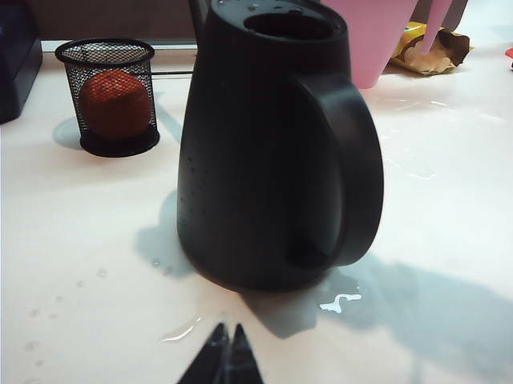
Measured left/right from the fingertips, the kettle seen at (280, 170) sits 0.018 m right.
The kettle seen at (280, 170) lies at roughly 0.207 m from the camera.
